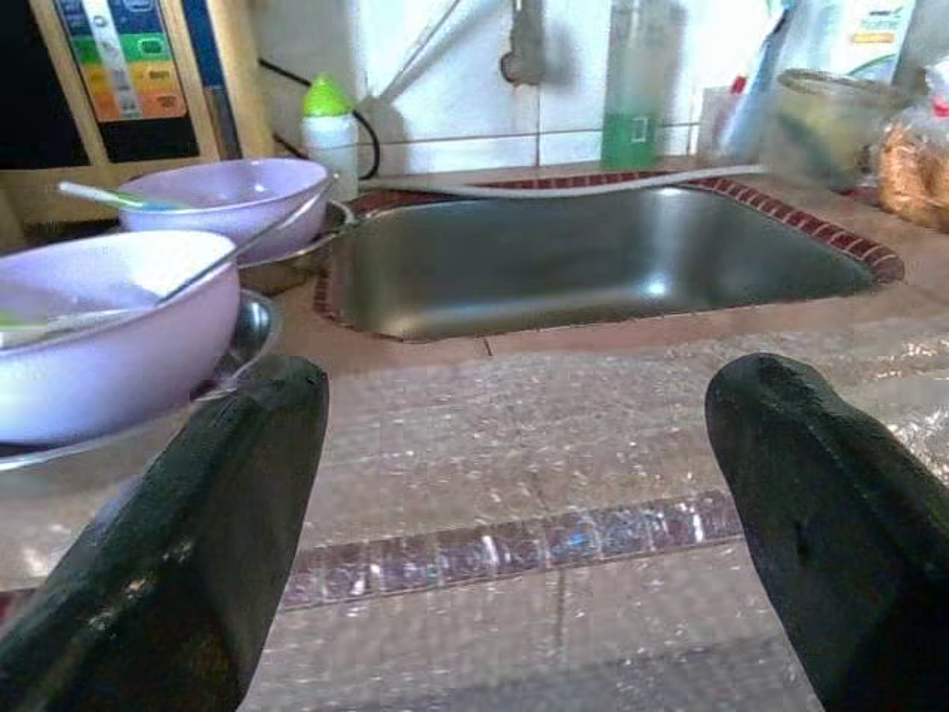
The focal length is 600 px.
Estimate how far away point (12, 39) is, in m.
0.433
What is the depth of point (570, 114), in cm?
68.7
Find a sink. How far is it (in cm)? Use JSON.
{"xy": [593, 261], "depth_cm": 67.1}
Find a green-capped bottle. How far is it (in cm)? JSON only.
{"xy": [334, 134], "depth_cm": 55.0}
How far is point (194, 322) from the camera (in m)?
0.250
